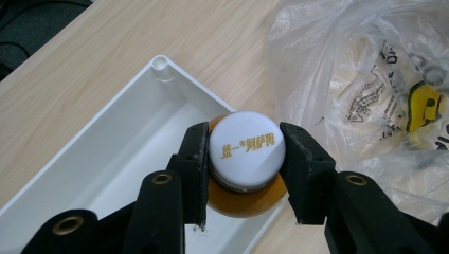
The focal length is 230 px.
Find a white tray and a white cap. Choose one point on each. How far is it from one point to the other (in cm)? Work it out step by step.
White tray: at (124, 145), depth ≈ 30.3 cm
White cap: at (247, 145), depth ≈ 9.2 cm
Offset across the image ≈ 14.2 cm
Depth offset = 30.3 - 9.2 = 21.1 cm
Total distance = √(offset across the image² + depth offset²) = √(14.2² + 21.1²) = 25.4 cm
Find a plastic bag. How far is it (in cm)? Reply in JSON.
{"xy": [359, 51], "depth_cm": 32.1}
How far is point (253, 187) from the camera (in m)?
0.090
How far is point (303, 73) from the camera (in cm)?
25.1
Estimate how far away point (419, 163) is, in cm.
24.4
